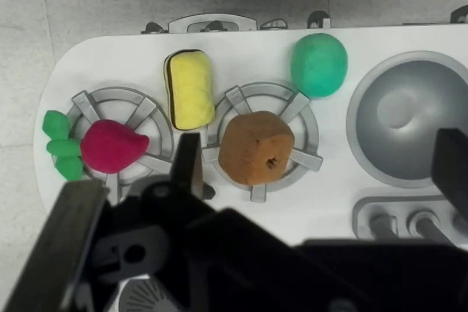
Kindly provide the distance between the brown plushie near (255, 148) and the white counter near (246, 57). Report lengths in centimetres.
11.7 cm.

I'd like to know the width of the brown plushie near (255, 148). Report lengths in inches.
3.2 in.

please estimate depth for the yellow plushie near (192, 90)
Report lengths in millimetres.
475 mm.

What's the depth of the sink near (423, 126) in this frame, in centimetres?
53.6 cm.

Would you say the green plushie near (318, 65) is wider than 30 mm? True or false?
True.

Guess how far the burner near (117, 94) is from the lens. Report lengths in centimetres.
51.3 cm.

